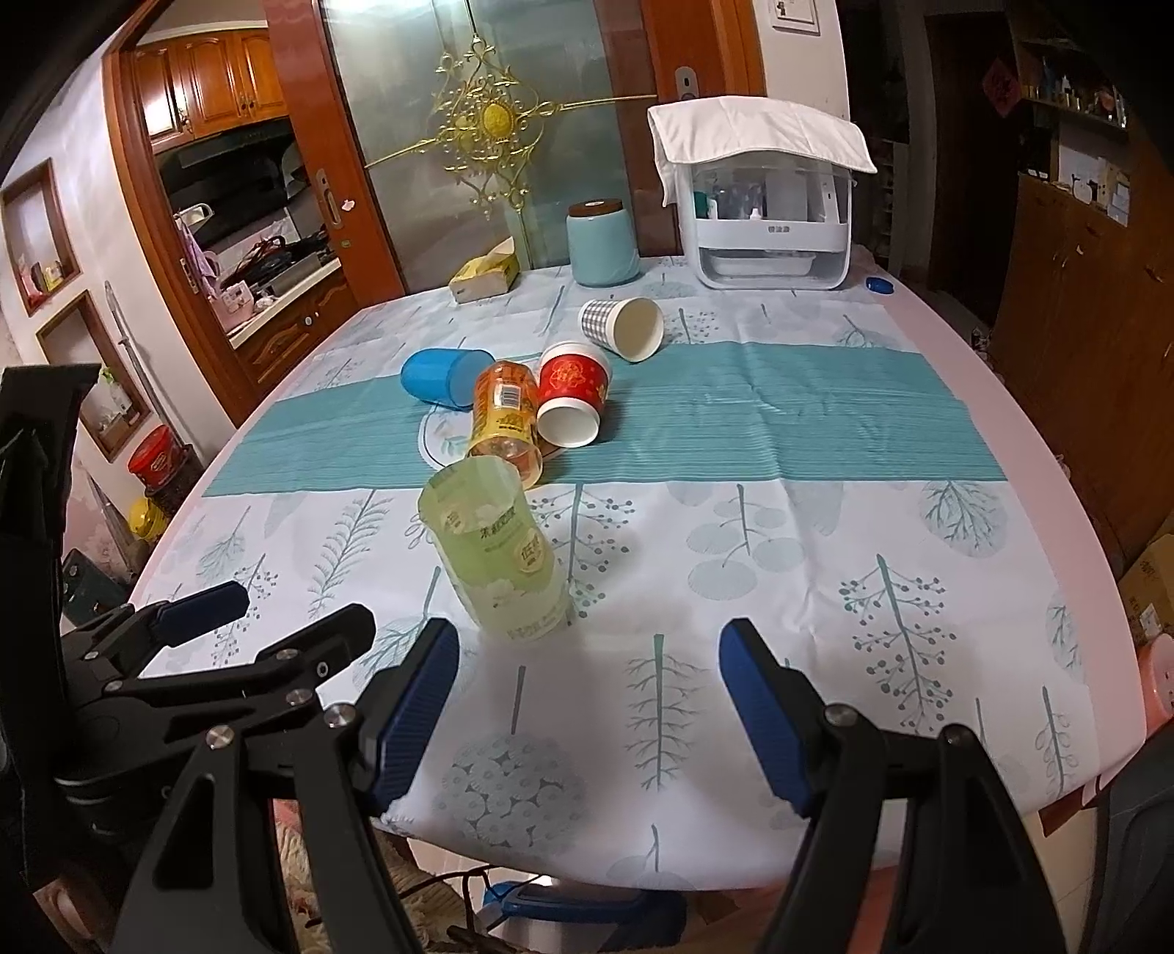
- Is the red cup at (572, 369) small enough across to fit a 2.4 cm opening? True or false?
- false
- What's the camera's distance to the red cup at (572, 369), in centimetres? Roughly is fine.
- approximately 38 cm
